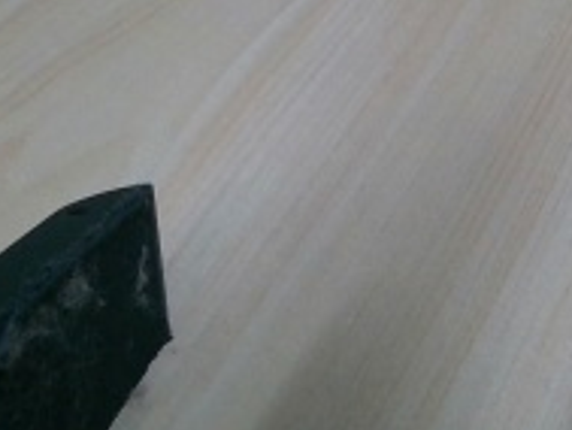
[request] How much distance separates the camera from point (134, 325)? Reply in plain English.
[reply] It's about 9.0 cm away.
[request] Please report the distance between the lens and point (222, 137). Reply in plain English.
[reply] Somewhere near 15.7 cm.
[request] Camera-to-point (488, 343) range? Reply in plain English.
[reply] The depth is 12.4 cm.
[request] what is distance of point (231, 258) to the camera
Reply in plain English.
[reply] That's 14.1 cm.
